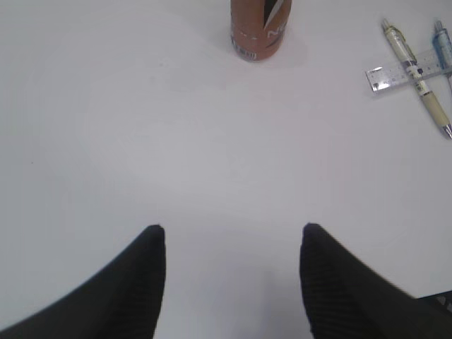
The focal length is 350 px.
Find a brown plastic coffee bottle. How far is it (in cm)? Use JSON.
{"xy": [259, 20], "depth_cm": 30.7}
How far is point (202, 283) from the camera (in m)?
0.356
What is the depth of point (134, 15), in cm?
40.0
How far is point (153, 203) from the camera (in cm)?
36.8
